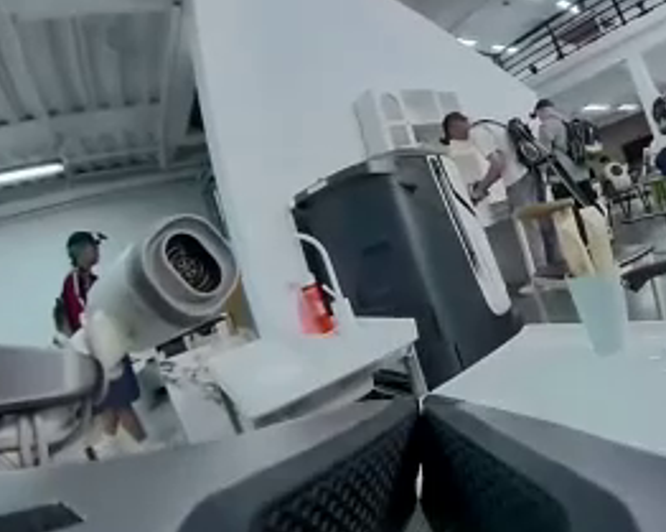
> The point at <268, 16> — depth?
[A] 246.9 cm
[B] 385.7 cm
[A]
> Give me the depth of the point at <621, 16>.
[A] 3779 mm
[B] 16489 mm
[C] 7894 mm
[A]
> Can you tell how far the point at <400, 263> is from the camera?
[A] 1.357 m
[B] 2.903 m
[A]
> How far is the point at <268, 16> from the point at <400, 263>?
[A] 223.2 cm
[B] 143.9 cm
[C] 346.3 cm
[A]
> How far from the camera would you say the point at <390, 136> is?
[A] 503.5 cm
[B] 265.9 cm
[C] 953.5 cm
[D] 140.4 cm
[B]
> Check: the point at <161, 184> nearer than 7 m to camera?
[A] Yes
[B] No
[A]
